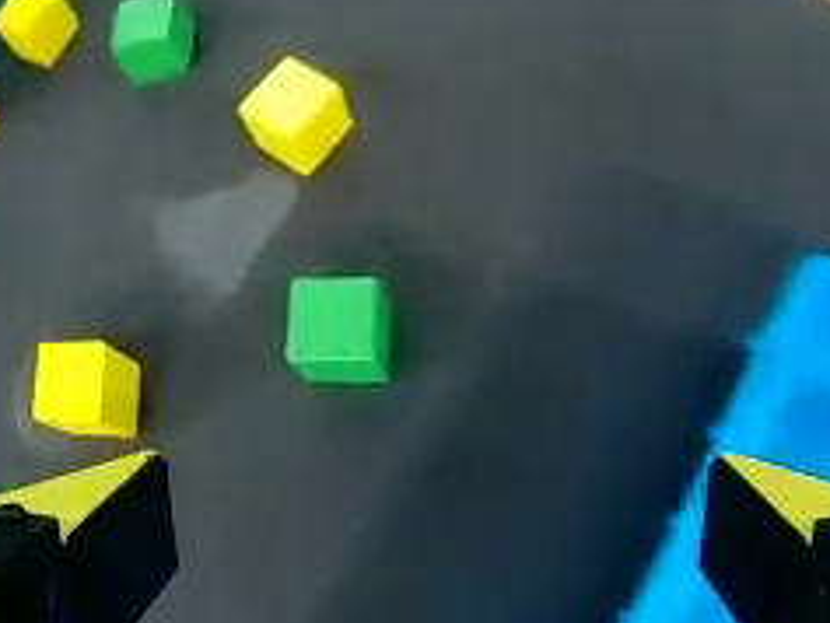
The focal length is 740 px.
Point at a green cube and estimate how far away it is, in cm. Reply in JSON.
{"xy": [337, 327], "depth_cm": 23.5}
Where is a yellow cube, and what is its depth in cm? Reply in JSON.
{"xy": [82, 386], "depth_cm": 22.9}
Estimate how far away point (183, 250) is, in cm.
28.5
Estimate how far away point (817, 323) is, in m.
0.193
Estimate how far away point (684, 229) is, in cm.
27.3
